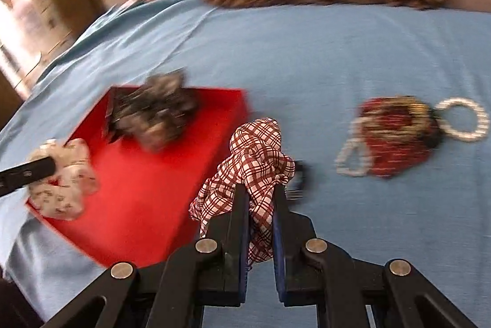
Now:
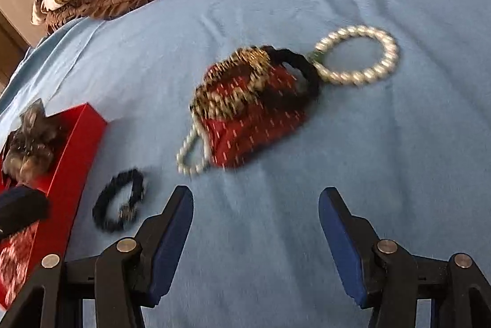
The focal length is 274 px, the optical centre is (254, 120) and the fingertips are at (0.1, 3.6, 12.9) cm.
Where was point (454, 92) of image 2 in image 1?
out of view
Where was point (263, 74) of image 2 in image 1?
[423, 121]
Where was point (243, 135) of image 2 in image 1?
[401, 158]
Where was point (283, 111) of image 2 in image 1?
[427, 148]
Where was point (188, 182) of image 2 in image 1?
[349, 181]
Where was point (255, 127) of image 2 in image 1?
[409, 155]
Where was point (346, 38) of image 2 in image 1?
[457, 105]
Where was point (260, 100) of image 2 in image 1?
[417, 138]
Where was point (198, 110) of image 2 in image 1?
[368, 131]
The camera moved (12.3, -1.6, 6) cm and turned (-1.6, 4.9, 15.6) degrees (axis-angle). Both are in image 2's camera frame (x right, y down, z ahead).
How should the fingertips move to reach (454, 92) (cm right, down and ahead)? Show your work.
Same point in image 1: out of view, so can't triangulate
Estimated depth: about 14.7 cm
Right of the camera: about 13.4 cm
Down from the camera: about -1.9 cm
From the fingertips = (right, down, depth) - fingertips = (13.4, -1.9, 14.7) - (0.1, 3.6, 12.9) = (13.3, -5.5, 1.8) cm
Is that point where the fingertips would close? no
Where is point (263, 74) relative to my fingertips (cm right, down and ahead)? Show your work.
Same point in image 1: (423, 121)
Lens distortion: too large to triangulate
Estimated depth: about 16.8 cm
Right of the camera = (x - centre x) * depth / focal length = (263 - 254) * 16.8 / 274 = 0.6 cm
Down from the camera = (y - centre y) * depth / focal length = (74 - 120) * 16.8 / 274 = -2.8 cm
From the fingertips = (right, down, depth) - fingertips = (0.6, -2.8, 16.8) - (0.1, 3.6, 12.9) = (0.5, -6.4, 3.9) cm
Is that point where the fingertips would close? no
